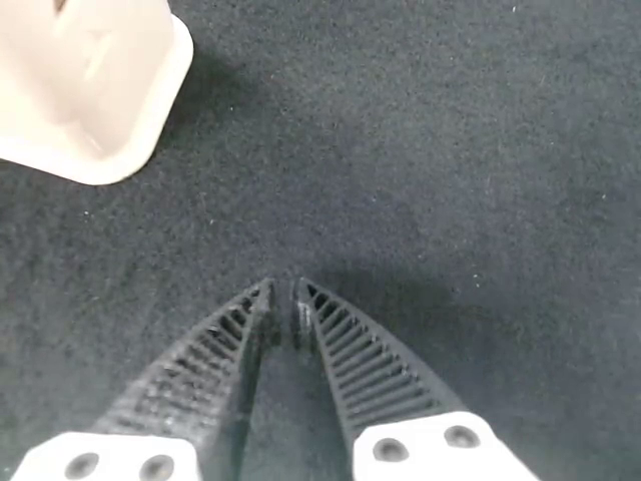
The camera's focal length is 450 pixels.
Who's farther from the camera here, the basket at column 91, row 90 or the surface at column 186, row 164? The surface at column 186, row 164
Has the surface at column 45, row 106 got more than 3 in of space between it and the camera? Yep
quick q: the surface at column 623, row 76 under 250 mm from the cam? Yep
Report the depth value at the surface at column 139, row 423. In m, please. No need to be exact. 0.08 m
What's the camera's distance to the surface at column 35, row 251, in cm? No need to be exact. 15 cm
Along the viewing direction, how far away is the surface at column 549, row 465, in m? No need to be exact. 0.13 m
